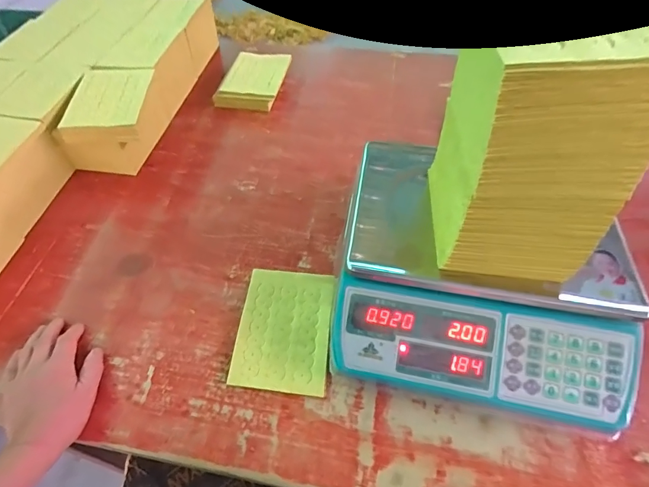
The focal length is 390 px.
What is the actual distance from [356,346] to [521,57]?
0.297 metres

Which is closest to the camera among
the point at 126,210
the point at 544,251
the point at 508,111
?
the point at 508,111

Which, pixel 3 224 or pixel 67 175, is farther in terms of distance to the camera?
pixel 67 175

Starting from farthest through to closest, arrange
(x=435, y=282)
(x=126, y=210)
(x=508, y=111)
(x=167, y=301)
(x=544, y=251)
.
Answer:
(x=126, y=210) > (x=167, y=301) > (x=435, y=282) > (x=544, y=251) > (x=508, y=111)

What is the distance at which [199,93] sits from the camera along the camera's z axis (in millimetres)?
821

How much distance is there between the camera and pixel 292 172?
0.666 metres

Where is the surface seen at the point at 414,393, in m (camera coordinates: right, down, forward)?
(0.098, 0.167, 0.444)

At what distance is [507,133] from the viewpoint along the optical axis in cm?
31.3

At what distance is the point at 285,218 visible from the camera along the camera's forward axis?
59.9cm

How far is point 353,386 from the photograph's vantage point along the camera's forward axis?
17.72 inches

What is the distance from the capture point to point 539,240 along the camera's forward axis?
1.249 feet

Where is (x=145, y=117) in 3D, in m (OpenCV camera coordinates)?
(-0.296, -0.207, 0.614)

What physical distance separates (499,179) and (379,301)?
17.0cm

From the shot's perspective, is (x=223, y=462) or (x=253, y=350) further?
(x=253, y=350)

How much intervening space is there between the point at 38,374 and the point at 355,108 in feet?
2.253

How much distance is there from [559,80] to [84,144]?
630mm

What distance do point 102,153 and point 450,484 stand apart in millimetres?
661

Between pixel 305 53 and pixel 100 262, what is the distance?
0.668m

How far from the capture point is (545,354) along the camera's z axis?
16.38 inches

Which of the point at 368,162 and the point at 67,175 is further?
the point at 67,175

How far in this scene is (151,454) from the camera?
410 millimetres

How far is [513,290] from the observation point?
42.3 centimetres

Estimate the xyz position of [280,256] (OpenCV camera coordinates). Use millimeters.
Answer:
(-65, 19, 557)
